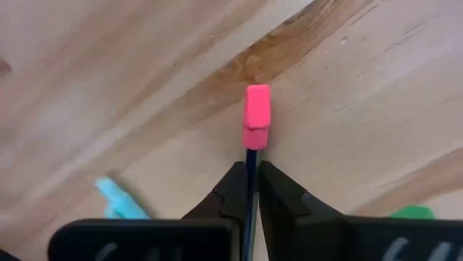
<question>How wide is the pink eraser at pixel (256,117), for grasping purposes?</question>
<answer>10 millimetres</answer>
<question>What's the distance to the pink eraser at pixel (256,117) from the camera position?
(a) 148 millimetres
(b) 91 millimetres
(c) 240 millimetres</question>
<answer>b</answer>
<question>So how long's the pink eraser at pixel (256,117)?
(a) 55 millimetres
(b) 12 millimetres
(c) 26 millimetres</question>
<answer>c</answer>
